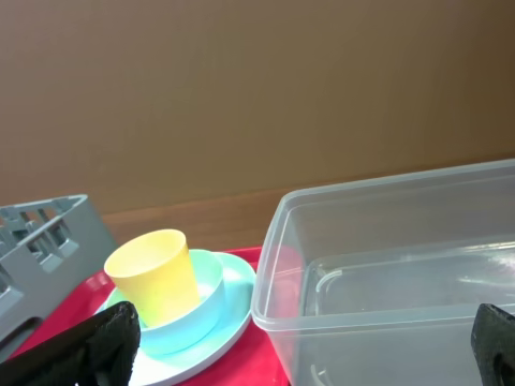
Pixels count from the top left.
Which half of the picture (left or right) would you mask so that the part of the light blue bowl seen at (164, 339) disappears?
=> Left
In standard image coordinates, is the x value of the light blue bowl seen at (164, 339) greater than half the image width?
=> No
